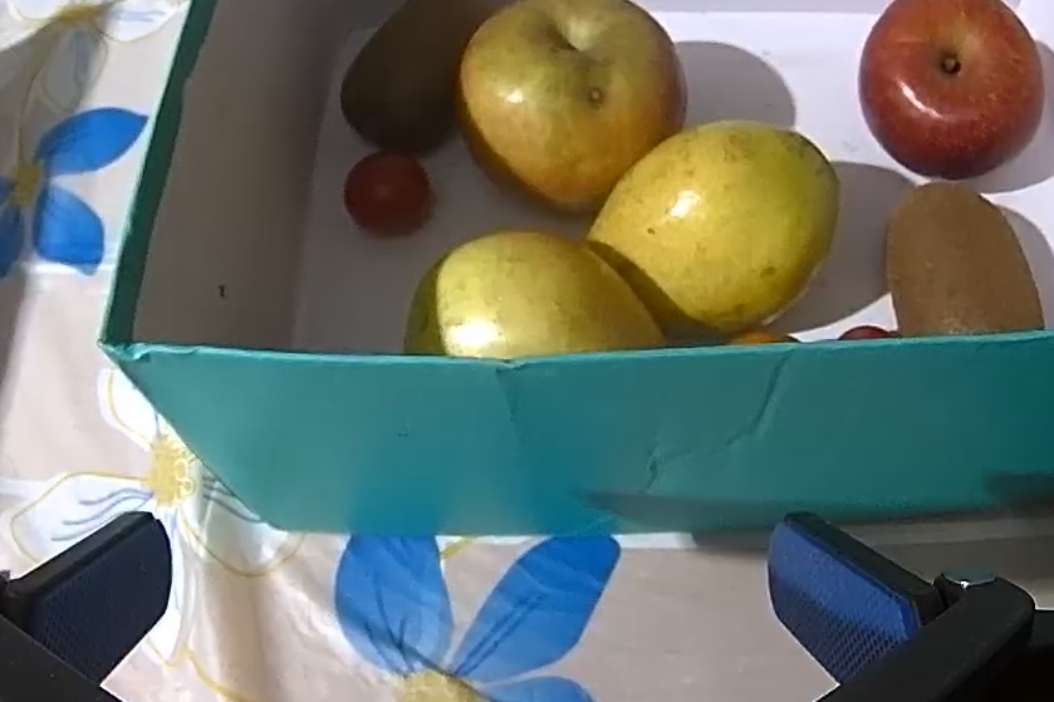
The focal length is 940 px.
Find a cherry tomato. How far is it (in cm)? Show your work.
Position in the image: (390, 197)
Opposite edges: (343, 194), (432, 194)
Size in pixels = 432 - 343 = 89 px
True size: about 2.9 cm
Distance from the camera = focal length * true size / size in pixels = 940 * 2.9 / 89 = 30.6 cm
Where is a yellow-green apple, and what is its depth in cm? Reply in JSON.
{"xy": [572, 84], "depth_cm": 26.0}
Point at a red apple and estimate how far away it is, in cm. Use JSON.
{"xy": [949, 62], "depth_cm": 26.2}
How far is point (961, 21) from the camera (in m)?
0.259
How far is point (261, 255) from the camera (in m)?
0.267
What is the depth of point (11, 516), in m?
0.271
